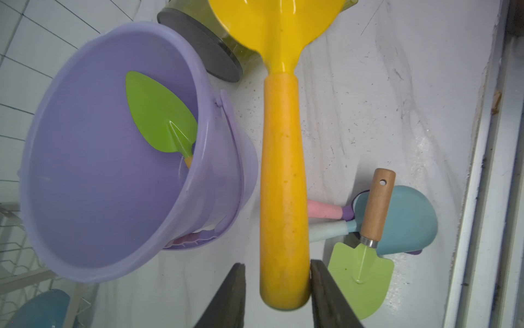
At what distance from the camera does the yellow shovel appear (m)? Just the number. 0.103
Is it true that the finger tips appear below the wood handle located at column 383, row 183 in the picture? yes
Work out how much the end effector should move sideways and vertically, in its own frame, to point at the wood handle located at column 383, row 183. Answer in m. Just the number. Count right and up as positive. 0.132, -0.029
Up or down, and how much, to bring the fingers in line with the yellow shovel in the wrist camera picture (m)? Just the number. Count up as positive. 0.106
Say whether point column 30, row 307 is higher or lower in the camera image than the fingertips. lower
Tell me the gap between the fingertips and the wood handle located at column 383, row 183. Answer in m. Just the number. 0.182
